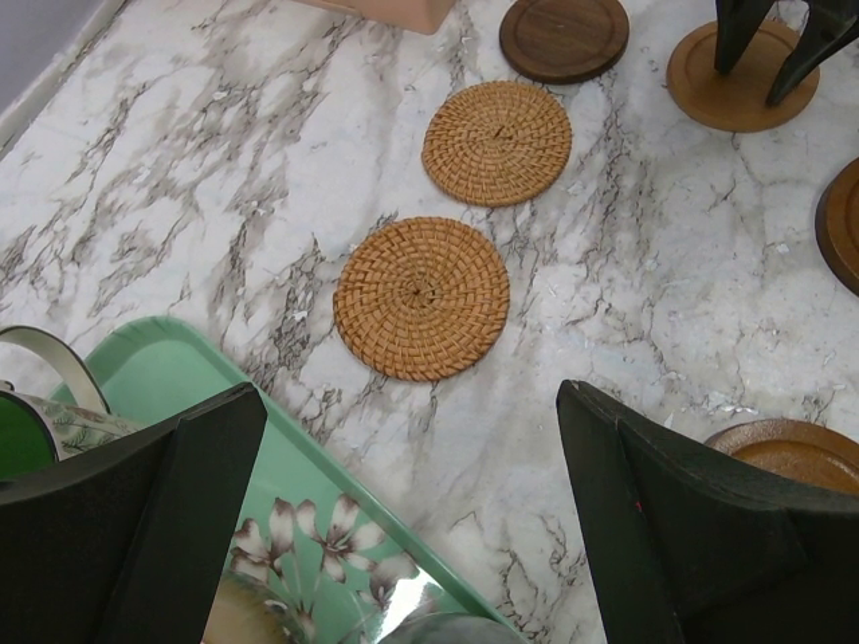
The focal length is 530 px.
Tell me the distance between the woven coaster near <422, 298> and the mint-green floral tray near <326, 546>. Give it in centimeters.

15 centimeters

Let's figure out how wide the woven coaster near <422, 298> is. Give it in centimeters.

11 centimeters

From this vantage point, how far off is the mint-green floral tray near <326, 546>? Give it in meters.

0.28 meters

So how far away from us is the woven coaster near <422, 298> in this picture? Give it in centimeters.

32 centimeters

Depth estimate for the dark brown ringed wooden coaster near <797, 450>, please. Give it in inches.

10 inches

